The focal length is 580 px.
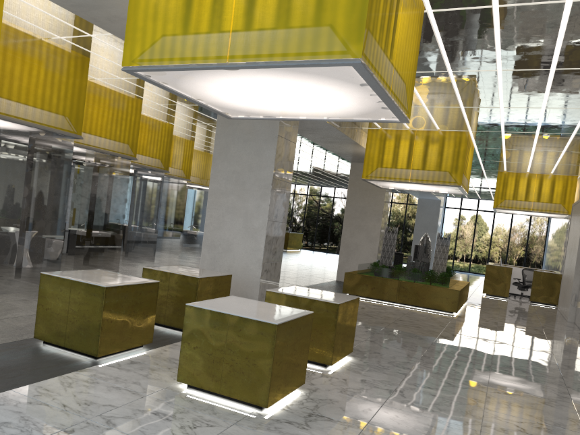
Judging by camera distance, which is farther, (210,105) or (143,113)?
(143,113)

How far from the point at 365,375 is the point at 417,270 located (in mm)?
11886

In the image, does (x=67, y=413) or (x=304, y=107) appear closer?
(x=67, y=413)

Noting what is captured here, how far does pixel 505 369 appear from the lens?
41.3ft

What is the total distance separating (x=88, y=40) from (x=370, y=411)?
9478 mm

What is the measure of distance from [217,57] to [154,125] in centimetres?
1645

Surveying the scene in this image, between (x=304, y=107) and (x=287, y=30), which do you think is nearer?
(x=287, y=30)

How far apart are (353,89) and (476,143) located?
15923 millimetres

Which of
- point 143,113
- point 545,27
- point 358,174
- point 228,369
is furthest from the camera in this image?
point 358,174

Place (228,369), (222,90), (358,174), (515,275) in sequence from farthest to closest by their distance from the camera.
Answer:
(515,275) → (358,174) → (222,90) → (228,369)

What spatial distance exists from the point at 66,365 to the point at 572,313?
67.1ft

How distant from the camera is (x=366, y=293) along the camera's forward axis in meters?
21.2

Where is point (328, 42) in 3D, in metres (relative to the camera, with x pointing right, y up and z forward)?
(0.39, 1.88, 6.48)

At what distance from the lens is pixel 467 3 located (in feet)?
30.8

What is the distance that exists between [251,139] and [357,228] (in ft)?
45.6

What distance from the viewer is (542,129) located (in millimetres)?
18942

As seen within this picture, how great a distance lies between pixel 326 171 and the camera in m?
39.0

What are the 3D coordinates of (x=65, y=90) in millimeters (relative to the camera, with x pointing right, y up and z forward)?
(-5292, 3063, 13035)

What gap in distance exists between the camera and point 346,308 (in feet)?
34.4

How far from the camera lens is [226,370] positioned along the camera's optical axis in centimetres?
732

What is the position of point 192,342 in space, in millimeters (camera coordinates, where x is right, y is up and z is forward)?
(-1271, -1655, 7485)

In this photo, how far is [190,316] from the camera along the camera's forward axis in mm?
7510

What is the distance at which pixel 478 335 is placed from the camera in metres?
16.7
